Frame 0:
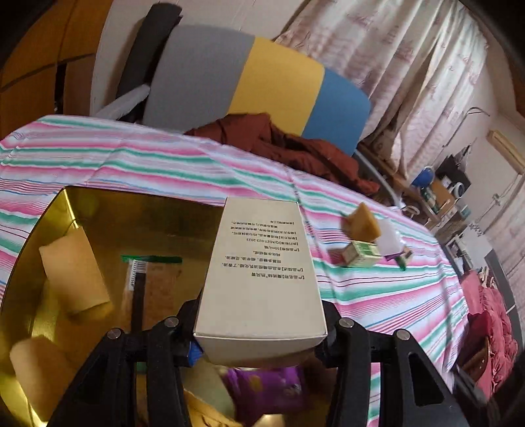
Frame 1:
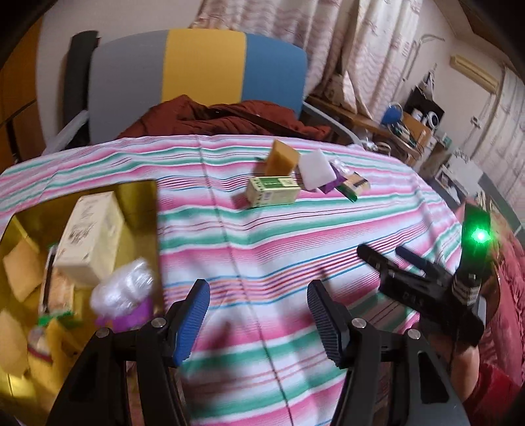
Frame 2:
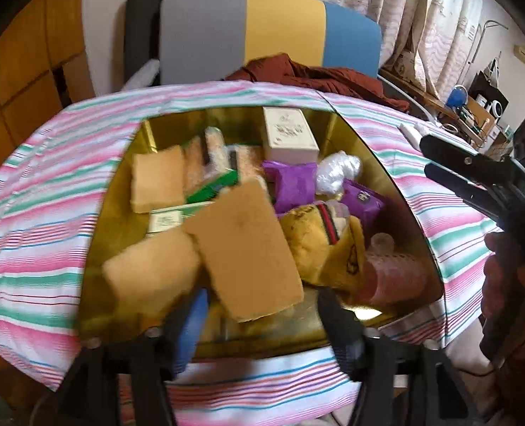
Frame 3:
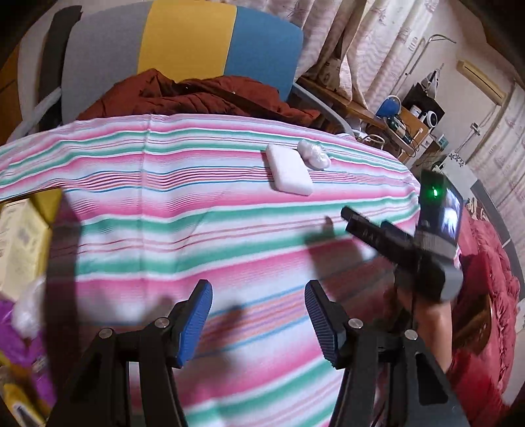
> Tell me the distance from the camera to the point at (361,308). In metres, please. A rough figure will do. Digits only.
0.19
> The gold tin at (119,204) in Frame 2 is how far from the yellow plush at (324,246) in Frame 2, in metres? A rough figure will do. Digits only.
0.19
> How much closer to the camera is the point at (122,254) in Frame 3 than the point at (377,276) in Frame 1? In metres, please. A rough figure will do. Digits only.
0.09
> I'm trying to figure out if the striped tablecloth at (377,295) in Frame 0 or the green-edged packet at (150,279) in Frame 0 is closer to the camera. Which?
green-edged packet
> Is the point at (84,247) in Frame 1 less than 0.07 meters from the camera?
No.
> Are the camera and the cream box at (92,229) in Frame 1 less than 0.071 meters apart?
No.
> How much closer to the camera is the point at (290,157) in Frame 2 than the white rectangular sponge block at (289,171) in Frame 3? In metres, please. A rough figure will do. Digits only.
0.05
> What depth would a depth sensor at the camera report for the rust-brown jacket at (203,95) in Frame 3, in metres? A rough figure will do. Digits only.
0.40
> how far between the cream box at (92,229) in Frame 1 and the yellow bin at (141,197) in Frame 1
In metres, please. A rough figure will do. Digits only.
0.08
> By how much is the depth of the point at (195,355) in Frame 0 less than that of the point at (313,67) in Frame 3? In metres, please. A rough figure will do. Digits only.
0.87
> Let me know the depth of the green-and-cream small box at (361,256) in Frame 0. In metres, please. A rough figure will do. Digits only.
0.27
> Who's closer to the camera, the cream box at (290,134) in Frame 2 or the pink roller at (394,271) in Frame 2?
pink roller
